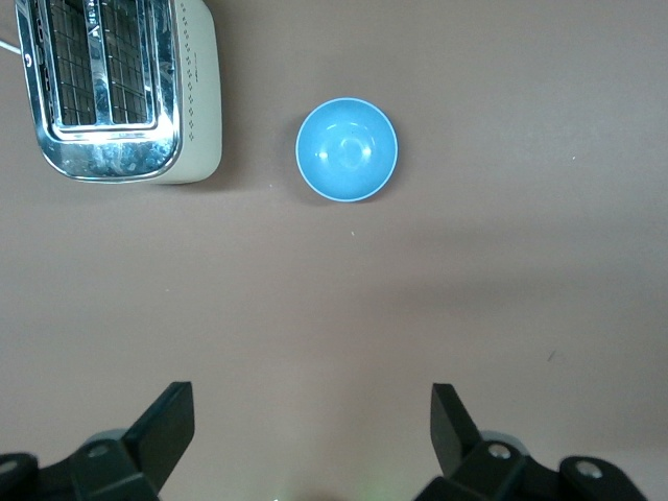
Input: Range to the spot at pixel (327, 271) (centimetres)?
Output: 61.6
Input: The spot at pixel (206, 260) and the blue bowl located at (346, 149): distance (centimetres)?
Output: 26.6
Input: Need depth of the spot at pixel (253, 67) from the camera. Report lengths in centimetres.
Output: 56.9
